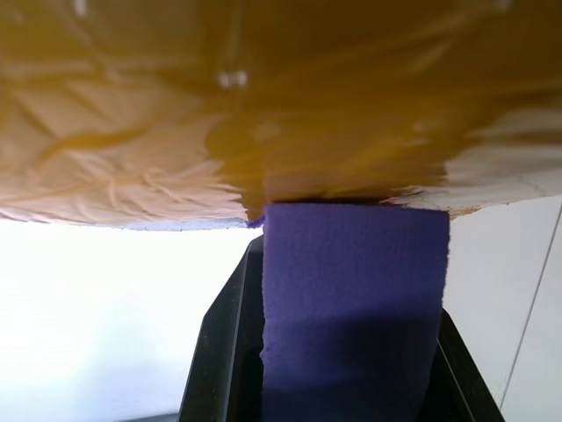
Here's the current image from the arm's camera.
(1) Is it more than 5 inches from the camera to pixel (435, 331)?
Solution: No
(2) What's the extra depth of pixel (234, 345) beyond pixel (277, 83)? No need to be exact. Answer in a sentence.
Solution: Pixel (234, 345) is farther by 1 inch.
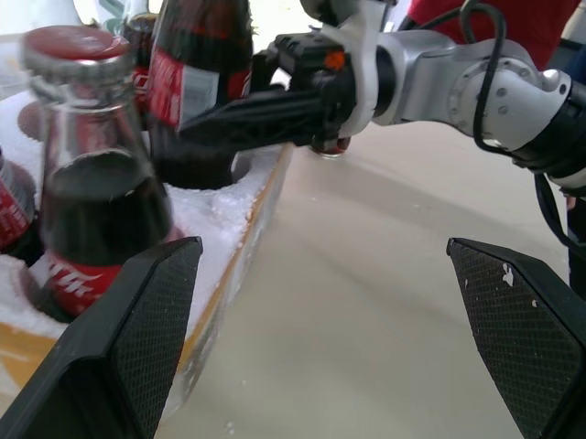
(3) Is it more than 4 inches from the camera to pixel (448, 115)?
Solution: Yes
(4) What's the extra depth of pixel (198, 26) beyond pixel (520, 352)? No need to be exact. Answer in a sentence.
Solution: Pixel (198, 26) is farther by 4 inches.
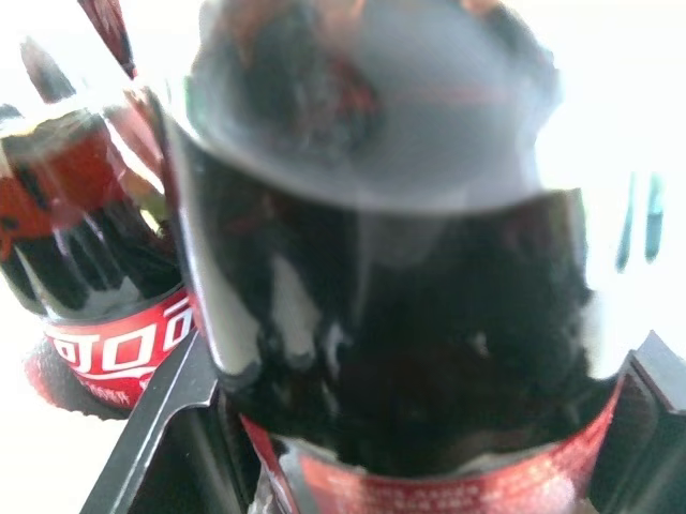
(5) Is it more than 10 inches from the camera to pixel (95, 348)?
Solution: No
